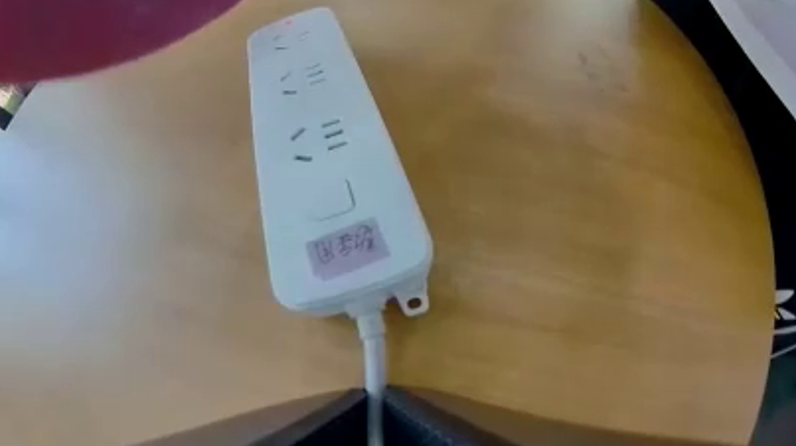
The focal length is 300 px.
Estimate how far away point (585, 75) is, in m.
0.14
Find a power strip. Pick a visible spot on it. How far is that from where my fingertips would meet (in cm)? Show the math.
Where the fingertips would meet: pixel (396, 377), depth ≈ 11.0 cm
Power strip: pixel (320, 172), depth ≈ 10.4 cm
Ahead = object depth - fingertip depth = 10.4 - 11.0 = -0.6 cm
Right of the fingertips ≈ -2.8 cm
Down from the fingertips ≈ -7.8 cm
Total distance = sqrt(ahead^2 + right^2 + down^2) = sqrt((-0.6)^2 + (-2.8)^2 + (-7.8)^2) = 8.3 cm
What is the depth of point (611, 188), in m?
0.12
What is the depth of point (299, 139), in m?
0.12
